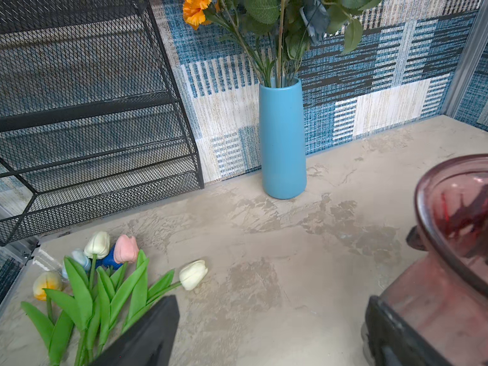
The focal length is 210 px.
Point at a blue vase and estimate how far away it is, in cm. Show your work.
Pixel: (282, 126)
Endpoints: (279, 88), (285, 198)
Size in pixels = sqrt((285 - 279)**2 + (198 - 88)**2) = 110 px
Real size ~ 20.7 cm
Depth = focal length * real size / size in pixels = 210 * 20.7 / 110 = 39.5 cm
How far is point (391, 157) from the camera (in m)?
0.547
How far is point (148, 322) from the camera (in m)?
0.074
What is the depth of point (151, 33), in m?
0.344
